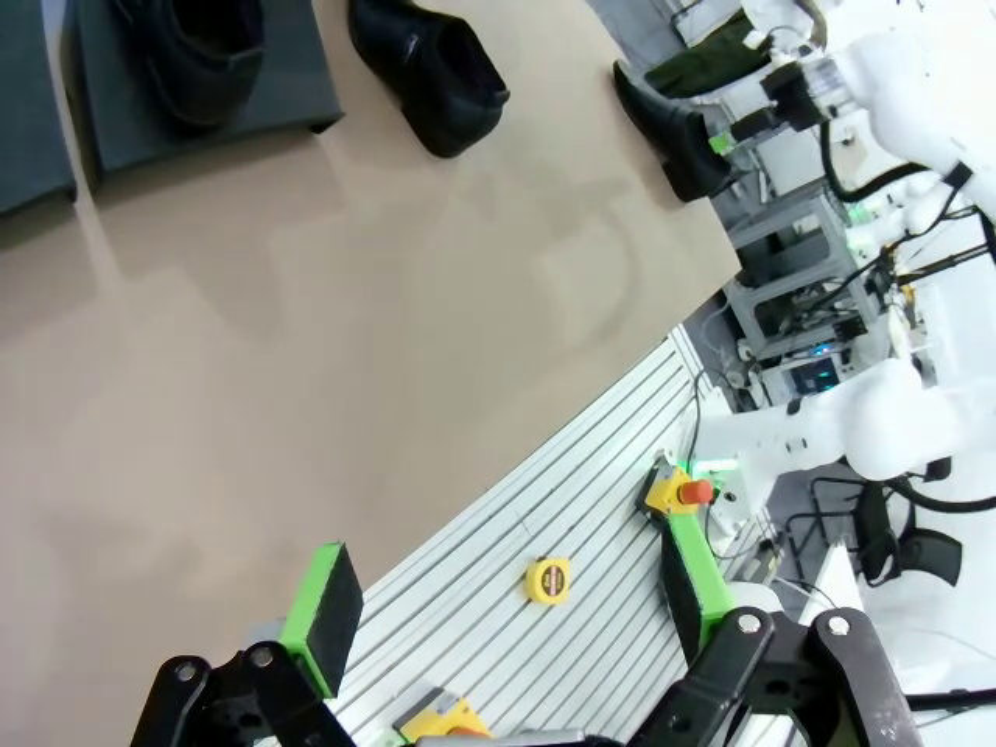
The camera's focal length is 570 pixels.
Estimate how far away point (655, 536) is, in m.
0.855
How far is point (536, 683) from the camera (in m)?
0.662
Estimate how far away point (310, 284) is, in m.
0.456
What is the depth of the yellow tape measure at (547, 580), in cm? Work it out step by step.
Actual size ≈ 5.8 cm
Edge pixels: (547, 557), (547, 603)
Apparent size = 603 - 557 = 46 px
Depth = focal length · actual size / apparent size = 570 · 5.8 / 46 = 71.9 cm
